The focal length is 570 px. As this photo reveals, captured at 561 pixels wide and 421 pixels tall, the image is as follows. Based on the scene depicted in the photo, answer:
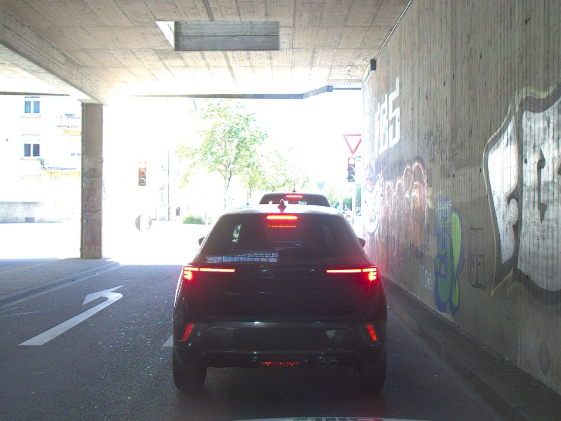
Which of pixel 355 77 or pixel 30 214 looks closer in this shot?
pixel 355 77

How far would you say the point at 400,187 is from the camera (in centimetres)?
1076

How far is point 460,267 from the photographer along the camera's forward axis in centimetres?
709

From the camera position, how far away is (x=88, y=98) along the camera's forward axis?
14581mm

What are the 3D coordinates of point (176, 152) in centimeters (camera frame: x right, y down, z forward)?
(-1027, -547, 5635)

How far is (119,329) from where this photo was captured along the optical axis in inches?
282

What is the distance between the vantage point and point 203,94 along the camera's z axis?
1739 centimetres

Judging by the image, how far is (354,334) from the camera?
439 centimetres

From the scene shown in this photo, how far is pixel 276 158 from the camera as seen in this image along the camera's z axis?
2643 inches

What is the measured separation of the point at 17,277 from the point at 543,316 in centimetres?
995

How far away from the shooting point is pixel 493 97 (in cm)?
595

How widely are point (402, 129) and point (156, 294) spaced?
17.4 ft

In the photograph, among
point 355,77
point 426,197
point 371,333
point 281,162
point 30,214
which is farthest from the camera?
point 281,162

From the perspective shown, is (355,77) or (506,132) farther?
(355,77)

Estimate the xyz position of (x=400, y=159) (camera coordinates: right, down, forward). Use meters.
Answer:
(2.31, -0.93, 10.81)

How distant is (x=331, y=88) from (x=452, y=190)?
9667mm

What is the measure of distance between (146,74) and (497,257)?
11.3 meters

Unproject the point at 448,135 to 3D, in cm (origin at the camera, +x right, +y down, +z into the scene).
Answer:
(226, -96, 751)

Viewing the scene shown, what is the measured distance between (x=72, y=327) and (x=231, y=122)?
2046 inches

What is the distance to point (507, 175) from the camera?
5573 millimetres

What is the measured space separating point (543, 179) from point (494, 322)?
5.80 feet

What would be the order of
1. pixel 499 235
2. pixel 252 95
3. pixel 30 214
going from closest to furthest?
1. pixel 499 235
2. pixel 252 95
3. pixel 30 214

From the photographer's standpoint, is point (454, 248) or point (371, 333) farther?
point (454, 248)
